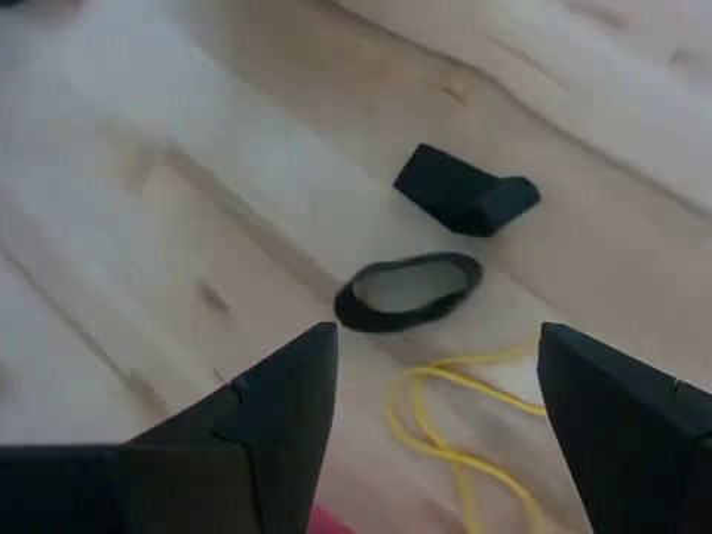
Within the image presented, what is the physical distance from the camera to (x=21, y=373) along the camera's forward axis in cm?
30.0

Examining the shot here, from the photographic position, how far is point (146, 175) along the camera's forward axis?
0.257 metres

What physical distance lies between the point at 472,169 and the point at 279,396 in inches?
5.05

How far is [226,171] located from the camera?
234 millimetres

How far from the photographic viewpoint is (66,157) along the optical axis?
28.3 cm

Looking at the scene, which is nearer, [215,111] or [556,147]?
[556,147]

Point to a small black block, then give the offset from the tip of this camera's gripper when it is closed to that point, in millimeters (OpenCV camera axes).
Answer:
[465,189], offset (19, -47, 65)

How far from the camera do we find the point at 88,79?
0.904 feet

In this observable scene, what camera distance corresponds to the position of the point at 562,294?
16.9 cm

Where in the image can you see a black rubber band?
(410,289)

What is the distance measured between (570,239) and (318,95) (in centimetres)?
12.2

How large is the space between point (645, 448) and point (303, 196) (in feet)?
0.569

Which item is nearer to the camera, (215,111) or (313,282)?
(313,282)

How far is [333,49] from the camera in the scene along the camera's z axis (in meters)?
0.209

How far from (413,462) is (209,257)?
13.3 cm

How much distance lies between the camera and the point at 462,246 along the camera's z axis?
18.5cm

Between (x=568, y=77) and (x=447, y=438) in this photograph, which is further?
(x=447, y=438)

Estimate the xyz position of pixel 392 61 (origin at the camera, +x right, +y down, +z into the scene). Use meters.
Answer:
(0.015, -0.084, 0.197)

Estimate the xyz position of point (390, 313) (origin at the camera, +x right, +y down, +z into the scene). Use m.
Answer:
(0.015, 0.019, 0.198)
